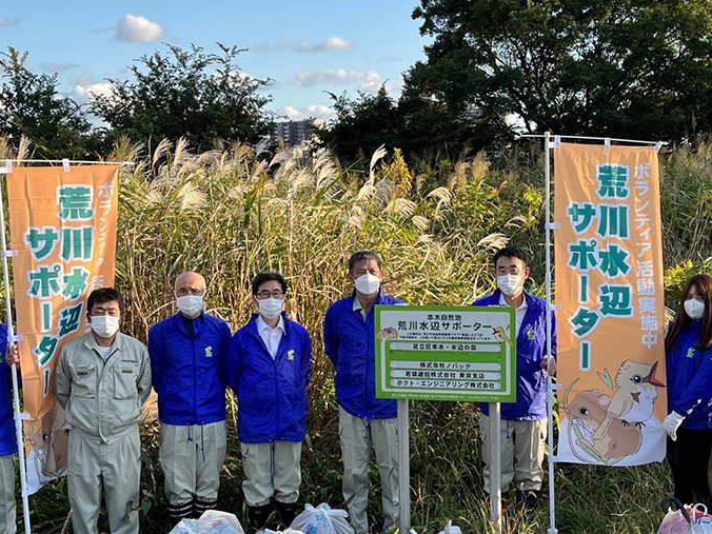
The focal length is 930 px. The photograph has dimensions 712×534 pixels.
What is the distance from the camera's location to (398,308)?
508 cm

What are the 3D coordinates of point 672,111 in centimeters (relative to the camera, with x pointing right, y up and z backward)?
(706, 347, -2039)

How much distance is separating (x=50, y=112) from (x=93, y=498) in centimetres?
1154

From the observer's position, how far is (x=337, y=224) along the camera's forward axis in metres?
6.97

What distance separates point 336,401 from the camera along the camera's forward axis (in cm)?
613

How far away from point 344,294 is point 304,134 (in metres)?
16.4

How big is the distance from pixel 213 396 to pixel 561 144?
2547mm

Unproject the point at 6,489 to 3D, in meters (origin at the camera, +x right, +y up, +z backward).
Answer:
(-1.94, -1.24, -5.29)

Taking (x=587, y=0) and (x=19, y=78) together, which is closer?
(x=19, y=78)

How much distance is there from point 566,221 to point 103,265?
9.06 feet

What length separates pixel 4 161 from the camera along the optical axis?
5.63 metres

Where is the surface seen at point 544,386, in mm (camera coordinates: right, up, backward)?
(1162, -735, -5635)

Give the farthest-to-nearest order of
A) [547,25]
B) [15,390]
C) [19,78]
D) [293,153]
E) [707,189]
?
[547,25]
[19,78]
[707,189]
[293,153]
[15,390]

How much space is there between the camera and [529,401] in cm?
560

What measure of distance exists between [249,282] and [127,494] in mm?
1813

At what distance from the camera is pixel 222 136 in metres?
16.6

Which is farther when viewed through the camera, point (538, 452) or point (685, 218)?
point (685, 218)

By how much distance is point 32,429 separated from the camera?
5.31 m

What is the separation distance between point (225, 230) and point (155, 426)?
1.45m

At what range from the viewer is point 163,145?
291 inches

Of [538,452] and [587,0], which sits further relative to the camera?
[587,0]

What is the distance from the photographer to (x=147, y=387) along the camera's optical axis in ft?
17.7

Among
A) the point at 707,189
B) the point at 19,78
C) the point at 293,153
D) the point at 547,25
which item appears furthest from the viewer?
the point at 547,25
